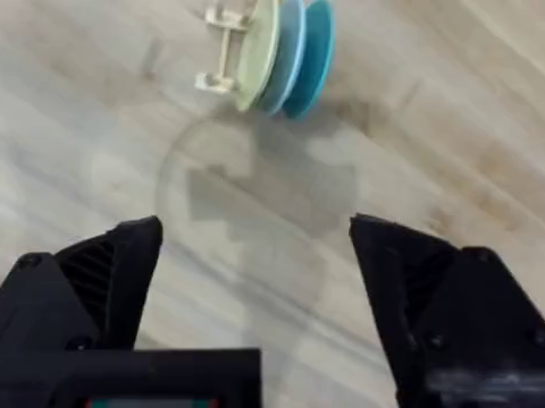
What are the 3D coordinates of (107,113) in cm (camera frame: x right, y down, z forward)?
(-18.1, -9.9, 44.6)

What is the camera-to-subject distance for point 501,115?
1.678 ft

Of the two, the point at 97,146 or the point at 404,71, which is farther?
the point at 404,71

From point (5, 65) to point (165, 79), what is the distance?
0.542 ft

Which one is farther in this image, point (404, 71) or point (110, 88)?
point (404, 71)

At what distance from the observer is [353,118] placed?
1.596 feet

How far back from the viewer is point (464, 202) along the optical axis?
530mm

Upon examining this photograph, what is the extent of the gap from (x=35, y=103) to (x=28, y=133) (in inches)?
1.30

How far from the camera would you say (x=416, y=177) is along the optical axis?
0.51 m

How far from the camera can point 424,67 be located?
1.592ft

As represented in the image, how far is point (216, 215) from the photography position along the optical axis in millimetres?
488

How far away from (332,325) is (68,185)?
36.4cm

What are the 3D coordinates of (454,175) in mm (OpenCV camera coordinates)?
(223, -36, 520)

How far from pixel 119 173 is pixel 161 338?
21.1cm

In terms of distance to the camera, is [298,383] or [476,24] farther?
[298,383]

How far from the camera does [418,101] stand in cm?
49.3

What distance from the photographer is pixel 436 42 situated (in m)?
0.48

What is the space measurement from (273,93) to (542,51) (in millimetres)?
346

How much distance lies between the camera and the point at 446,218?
20.89 inches

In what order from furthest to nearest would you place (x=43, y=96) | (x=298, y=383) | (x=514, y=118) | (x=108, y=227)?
(x=298, y=383), (x=514, y=118), (x=108, y=227), (x=43, y=96)

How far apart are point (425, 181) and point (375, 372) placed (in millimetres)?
262

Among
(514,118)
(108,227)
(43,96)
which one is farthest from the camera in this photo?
(514,118)

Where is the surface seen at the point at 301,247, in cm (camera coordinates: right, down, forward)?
(3.5, 5.4, 51.2)
